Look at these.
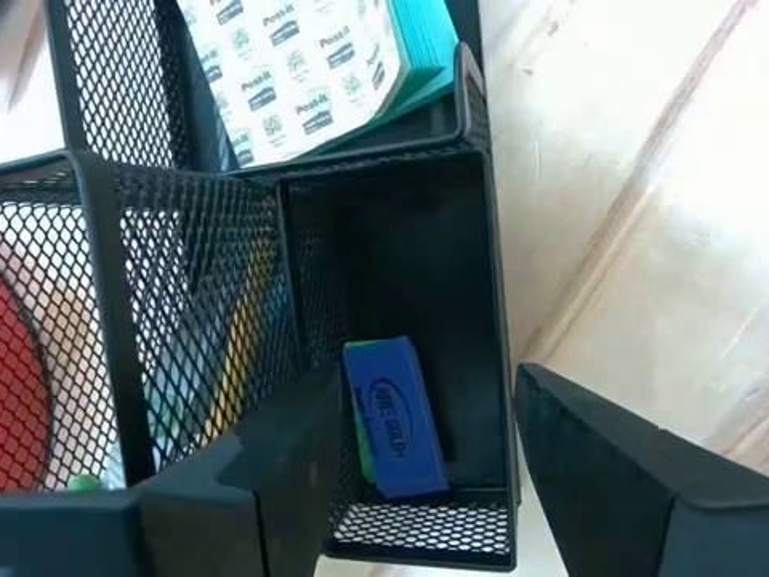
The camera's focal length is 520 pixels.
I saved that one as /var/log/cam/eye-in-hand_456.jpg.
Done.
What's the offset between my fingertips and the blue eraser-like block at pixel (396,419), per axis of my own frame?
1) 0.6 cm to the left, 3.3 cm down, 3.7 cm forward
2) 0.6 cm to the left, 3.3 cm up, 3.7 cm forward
1
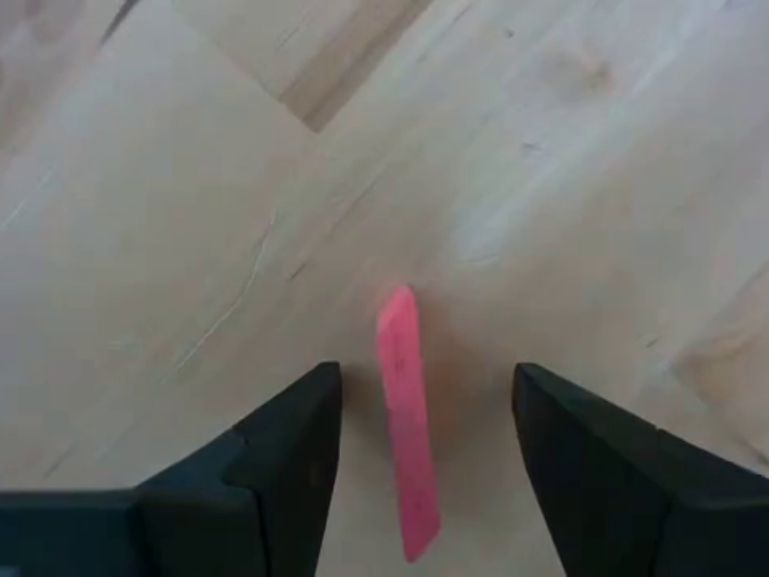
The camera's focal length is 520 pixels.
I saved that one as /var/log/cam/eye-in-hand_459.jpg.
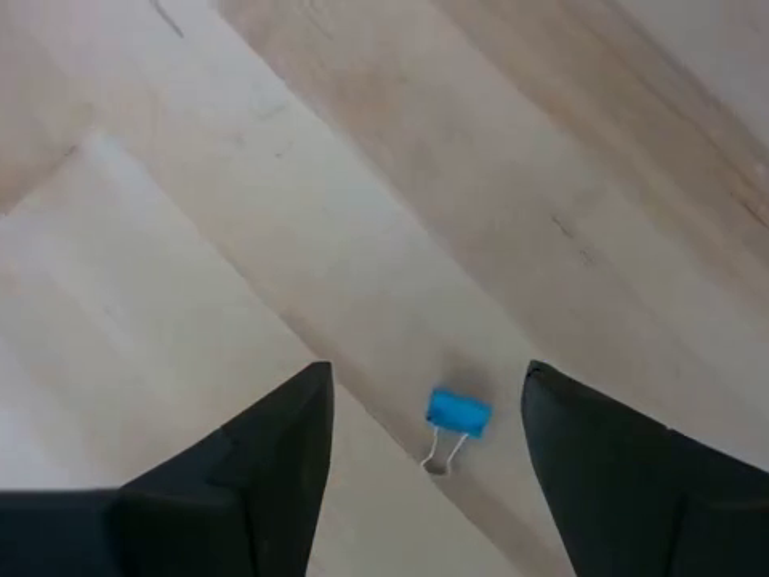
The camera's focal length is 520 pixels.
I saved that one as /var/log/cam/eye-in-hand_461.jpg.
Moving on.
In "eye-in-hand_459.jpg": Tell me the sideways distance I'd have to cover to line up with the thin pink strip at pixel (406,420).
0.5 cm to the left.
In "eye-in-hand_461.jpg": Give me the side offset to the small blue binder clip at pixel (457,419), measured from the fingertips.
1.0 cm to the right.
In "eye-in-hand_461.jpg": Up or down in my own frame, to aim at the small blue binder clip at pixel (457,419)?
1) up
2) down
2
